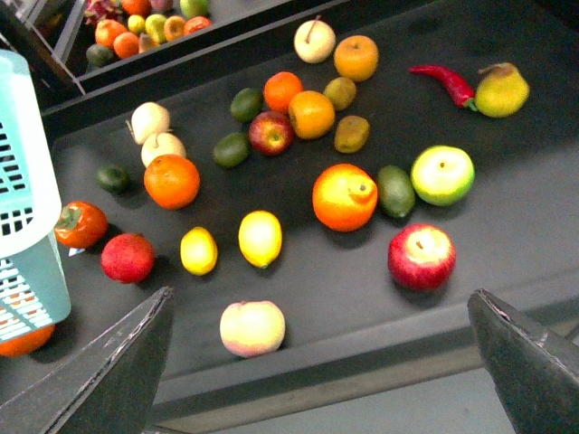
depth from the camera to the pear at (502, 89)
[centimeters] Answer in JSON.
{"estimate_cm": 55.4}
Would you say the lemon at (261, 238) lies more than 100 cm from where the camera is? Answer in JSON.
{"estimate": false}
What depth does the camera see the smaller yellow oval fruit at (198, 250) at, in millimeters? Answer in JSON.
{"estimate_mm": 554}
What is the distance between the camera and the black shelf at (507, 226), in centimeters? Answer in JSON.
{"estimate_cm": 47.7}
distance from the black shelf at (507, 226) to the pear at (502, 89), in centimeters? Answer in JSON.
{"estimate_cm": 22.8}
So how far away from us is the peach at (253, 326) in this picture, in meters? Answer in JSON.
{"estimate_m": 0.437}
